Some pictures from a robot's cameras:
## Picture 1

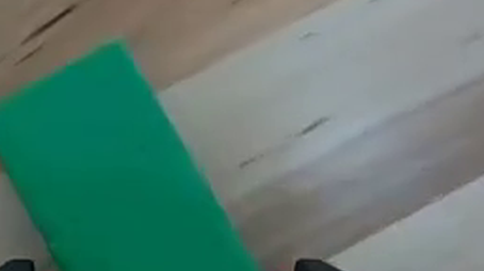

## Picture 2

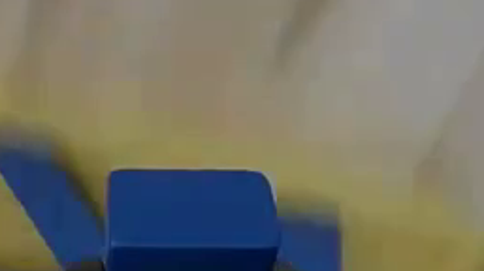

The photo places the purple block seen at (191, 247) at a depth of 8.1 centimeters.
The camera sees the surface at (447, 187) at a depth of 28.4 centimeters.
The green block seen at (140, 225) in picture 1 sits 10.7 centimeters from the camera.
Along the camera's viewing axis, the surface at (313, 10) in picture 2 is 26.1 centimeters out.
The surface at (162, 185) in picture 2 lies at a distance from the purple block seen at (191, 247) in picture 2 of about 1.1 centimeters.
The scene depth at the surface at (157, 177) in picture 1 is 11.0 centimeters.
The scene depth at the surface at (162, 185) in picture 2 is 8.7 centimeters.
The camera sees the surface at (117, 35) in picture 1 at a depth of 12.6 centimeters.
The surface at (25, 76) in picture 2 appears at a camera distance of 25.9 centimeters.
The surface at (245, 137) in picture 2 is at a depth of 27.3 centimeters.
